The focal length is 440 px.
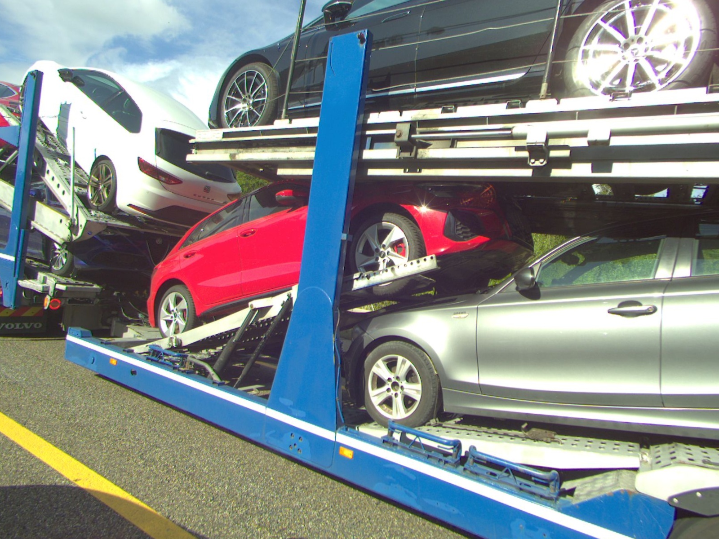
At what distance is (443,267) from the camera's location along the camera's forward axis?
2.81 meters

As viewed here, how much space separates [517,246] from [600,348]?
0.94 m

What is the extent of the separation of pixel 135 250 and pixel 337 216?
4013 millimetres

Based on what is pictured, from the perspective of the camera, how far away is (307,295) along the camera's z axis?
347cm

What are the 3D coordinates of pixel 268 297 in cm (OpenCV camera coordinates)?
(-82, 24, 404)

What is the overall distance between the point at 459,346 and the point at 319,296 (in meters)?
1.11

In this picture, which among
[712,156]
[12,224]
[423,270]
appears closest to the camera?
[712,156]

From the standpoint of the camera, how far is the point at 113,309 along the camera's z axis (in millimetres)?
6618

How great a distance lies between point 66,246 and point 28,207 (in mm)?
599

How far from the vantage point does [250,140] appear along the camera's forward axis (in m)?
3.88

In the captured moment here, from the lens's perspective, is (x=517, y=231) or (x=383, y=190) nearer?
(x=517, y=231)

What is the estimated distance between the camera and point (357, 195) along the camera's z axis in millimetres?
3012

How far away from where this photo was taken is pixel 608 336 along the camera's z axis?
108 inches

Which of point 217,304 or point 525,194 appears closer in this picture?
point 525,194

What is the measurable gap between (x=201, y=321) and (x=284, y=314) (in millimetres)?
1397

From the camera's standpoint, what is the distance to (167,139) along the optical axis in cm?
547

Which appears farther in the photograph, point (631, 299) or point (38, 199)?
point (38, 199)

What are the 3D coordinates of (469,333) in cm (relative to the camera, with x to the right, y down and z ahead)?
(73, 41, 288)

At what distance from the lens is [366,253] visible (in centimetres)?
300

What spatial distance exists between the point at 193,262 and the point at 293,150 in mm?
1883

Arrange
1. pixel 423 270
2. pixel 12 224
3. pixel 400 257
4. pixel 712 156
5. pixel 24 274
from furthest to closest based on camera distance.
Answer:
pixel 12 224 > pixel 24 274 > pixel 400 257 > pixel 423 270 > pixel 712 156

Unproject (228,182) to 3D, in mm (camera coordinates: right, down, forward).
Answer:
(-1725, -1102, 5972)

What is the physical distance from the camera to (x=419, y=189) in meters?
3.27
